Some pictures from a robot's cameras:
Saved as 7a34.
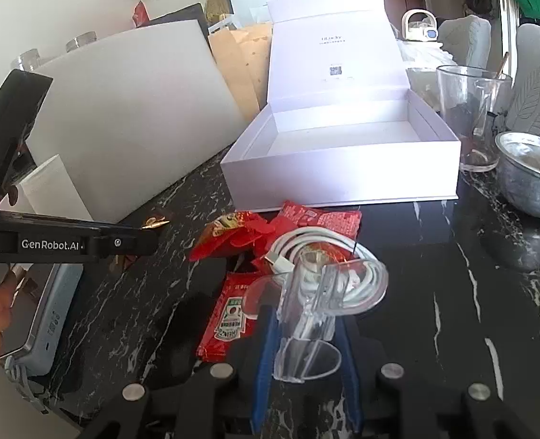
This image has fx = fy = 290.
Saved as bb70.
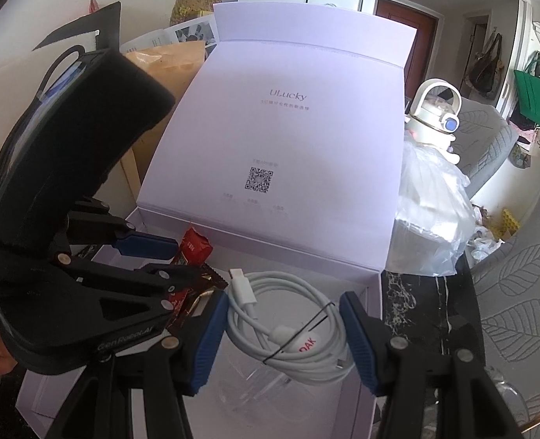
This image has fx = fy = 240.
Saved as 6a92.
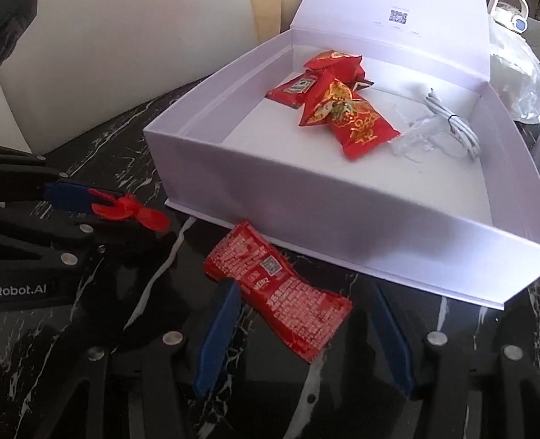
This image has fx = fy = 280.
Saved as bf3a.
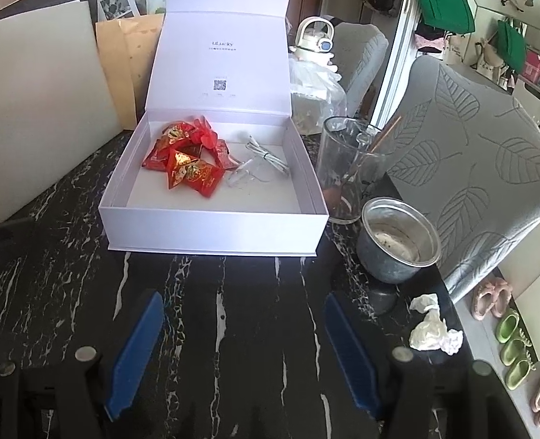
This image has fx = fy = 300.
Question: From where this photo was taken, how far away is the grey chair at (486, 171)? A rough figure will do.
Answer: about 41 cm

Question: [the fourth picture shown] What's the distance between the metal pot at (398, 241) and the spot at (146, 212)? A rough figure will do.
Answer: about 29 cm

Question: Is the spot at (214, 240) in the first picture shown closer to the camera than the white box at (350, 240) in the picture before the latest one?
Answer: no

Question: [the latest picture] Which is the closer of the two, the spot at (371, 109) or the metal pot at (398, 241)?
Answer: the metal pot at (398, 241)

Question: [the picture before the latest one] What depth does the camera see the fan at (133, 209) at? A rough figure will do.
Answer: about 14 cm

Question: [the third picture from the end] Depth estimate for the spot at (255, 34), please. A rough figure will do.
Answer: about 22 cm

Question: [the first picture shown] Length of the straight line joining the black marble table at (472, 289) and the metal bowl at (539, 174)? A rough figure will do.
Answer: about 11 cm

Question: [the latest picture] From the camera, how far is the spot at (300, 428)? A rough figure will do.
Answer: about 19 cm

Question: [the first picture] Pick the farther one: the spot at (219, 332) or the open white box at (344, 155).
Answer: the open white box at (344, 155)

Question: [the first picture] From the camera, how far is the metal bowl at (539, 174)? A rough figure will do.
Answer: about 16 cm

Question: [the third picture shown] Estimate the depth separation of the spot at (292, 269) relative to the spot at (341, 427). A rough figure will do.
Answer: about 5 cm

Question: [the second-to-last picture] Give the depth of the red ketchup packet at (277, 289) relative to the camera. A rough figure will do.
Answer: about 13 cm

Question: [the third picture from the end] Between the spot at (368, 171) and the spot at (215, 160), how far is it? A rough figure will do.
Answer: about 13 cm

